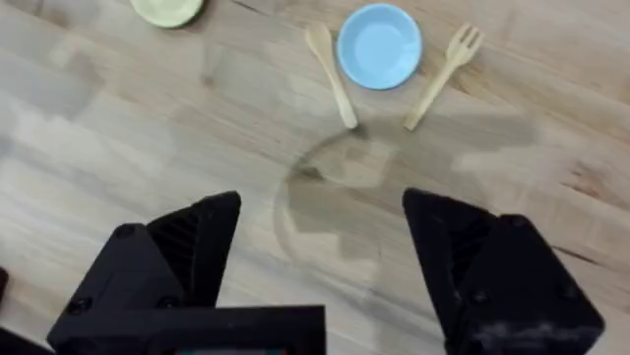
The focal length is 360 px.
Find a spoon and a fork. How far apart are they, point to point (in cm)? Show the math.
Spoon: pixel (331, 73), depth ≈ 35.9 cm
Fork: pixel (458, 53), depth ≈ 34.1 cm
Offset across the image ≈ 12.1 cm
Depth offset = 35.9 − 34.1 = 1.8 cm
Total distance = √(offset across the image² + depth offset²) = √(12.1² + 1.8²) = 12.2 cm
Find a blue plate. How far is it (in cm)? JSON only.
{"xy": [379, 44], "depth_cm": 34.7}
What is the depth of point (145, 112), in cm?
38.3
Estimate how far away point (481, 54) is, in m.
0.344
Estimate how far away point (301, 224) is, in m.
0.378
